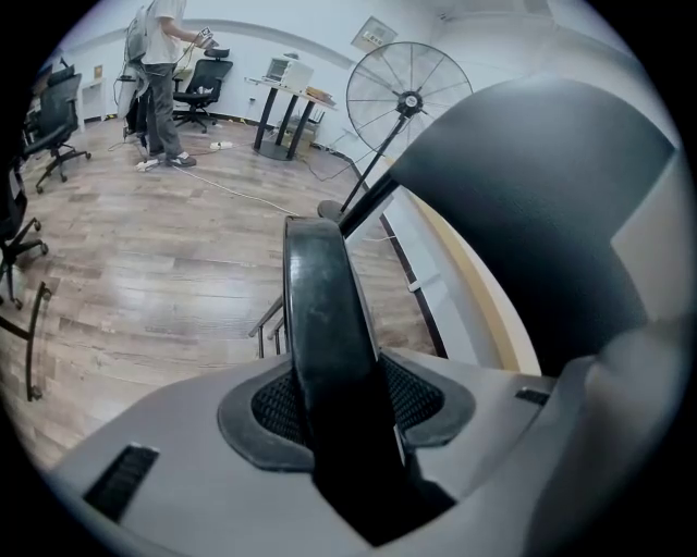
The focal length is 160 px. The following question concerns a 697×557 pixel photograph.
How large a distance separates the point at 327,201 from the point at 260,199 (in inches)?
24.61

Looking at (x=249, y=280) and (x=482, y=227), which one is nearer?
(x=482, y=227)

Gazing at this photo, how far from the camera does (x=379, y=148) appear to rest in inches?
40.18

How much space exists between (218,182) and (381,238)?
1.601 metres

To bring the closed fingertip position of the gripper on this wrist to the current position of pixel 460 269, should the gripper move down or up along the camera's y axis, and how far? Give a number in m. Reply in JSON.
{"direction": "up", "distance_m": 0.062}

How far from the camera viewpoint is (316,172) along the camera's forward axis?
185.6 centimetres

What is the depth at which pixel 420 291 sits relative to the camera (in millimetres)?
1409

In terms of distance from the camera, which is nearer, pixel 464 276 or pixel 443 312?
pixel 464 276

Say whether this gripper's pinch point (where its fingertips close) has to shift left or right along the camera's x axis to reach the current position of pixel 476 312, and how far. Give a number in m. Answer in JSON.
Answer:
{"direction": "right", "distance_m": 0.216}

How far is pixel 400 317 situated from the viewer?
4.002 feet

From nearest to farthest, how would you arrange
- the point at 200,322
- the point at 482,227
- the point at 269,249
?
the point at 482,227 < the point at 200,322 < the point at 269,249

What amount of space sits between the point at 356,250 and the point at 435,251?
1073 mm

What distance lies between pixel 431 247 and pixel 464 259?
86mm

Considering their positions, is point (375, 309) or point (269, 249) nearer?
point (269, 249)

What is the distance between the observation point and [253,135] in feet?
5.589

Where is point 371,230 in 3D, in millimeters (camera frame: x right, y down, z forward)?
(268, -469, 1705)

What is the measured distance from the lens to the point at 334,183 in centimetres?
191.2

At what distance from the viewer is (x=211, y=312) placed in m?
0.618

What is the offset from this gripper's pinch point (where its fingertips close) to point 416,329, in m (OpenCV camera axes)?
(0.558, 0.395, 1.127)

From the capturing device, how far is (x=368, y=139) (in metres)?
2.228

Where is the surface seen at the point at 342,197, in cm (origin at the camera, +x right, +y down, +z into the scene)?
(-4.9, -88.6, 179.4)

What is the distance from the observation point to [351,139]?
243.4cm

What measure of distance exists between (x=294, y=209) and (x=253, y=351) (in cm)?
108.8

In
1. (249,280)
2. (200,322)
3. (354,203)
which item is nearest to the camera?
(200,322)

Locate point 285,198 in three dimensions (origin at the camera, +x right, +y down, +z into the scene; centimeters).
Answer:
(-52.4, -65.2, 129.6)

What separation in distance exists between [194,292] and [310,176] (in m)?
1.679

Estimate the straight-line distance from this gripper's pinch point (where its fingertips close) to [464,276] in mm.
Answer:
254
